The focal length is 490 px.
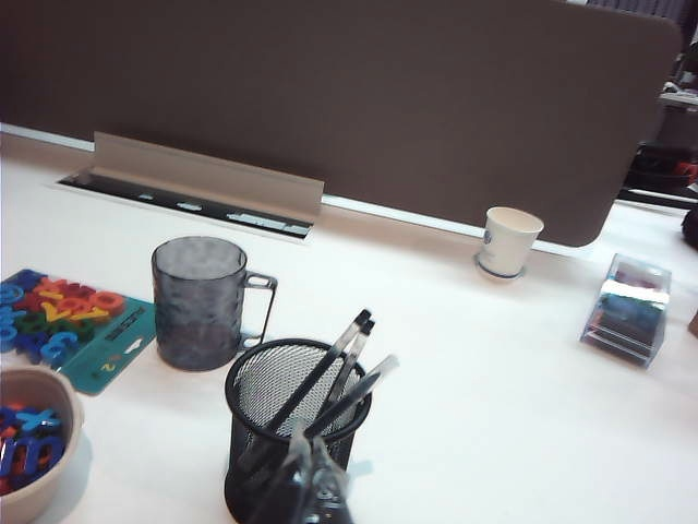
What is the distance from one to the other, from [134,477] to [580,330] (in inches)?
19.58

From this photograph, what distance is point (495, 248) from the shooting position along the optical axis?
0.65 meters

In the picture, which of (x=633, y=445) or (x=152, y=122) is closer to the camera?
(x=633, y=445)

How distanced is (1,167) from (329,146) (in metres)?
0.49

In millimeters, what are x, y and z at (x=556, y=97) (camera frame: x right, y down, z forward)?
(269, -217, 665)

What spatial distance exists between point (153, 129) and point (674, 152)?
101.6 cm

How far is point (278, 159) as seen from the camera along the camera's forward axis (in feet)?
2.55

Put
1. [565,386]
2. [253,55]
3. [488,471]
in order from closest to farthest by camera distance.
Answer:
[488,471] → [565,386] → [253,55]

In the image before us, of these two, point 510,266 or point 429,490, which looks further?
point 510,266

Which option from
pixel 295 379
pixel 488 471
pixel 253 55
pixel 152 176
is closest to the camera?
pixel 295 379

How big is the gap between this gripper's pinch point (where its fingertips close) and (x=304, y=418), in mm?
279

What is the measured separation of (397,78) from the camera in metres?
0.69

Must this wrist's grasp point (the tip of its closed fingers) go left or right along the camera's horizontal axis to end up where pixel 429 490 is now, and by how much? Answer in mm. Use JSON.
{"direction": "right", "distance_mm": 64}

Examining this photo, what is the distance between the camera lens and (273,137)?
0.76 meters

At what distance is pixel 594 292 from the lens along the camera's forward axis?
689 mm

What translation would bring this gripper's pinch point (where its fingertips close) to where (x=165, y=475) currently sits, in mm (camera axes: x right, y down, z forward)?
(-123, 112, 251)

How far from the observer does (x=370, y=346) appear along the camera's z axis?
507mm

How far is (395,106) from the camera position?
0.71 meters

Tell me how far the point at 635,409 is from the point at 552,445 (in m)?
0.12

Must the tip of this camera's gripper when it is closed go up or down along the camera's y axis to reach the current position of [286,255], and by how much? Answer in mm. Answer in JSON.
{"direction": "up", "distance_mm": 43}

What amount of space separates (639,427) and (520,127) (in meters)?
0.41

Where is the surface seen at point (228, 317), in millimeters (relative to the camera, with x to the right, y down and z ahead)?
(-109, 49, 425)

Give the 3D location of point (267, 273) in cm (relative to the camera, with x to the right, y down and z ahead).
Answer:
(-10.6, 1.6, 59.7)

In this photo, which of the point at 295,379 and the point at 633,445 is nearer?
the point at 295,379

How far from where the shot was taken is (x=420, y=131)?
0.72 meters

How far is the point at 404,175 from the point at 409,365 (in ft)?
1.16

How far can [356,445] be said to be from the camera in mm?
395
